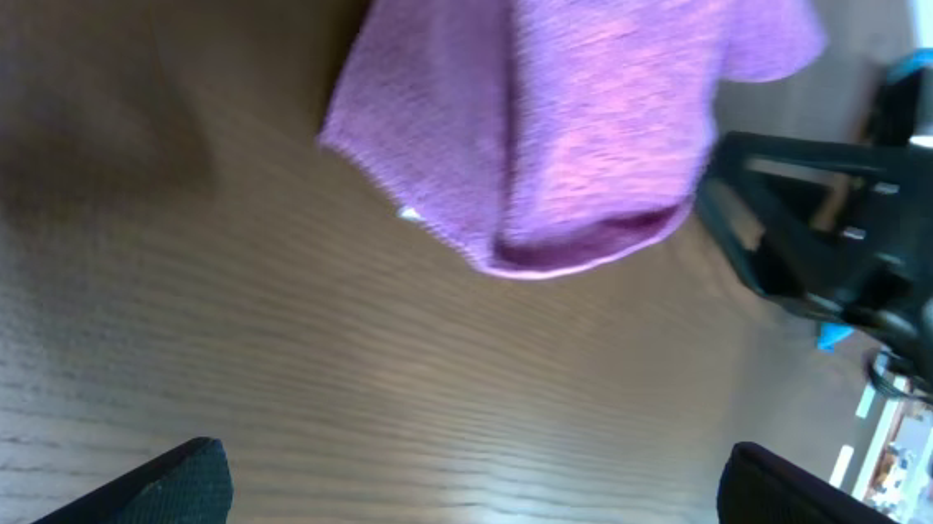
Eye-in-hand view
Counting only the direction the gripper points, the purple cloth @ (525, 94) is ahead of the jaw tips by 11.9cm.
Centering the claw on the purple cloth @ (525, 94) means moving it 1.9cm to the right and 4.8cm up.
